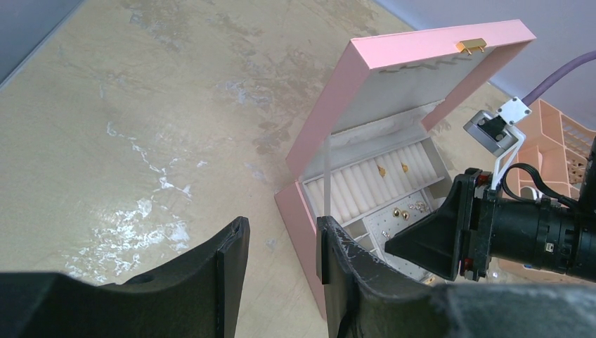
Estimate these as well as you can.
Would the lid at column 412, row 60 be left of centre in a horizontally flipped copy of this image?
Yes
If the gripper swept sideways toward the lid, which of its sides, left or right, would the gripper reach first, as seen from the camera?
Left
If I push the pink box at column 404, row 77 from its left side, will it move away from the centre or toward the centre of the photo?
Away from the centre
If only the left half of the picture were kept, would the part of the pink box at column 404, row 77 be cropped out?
Yes
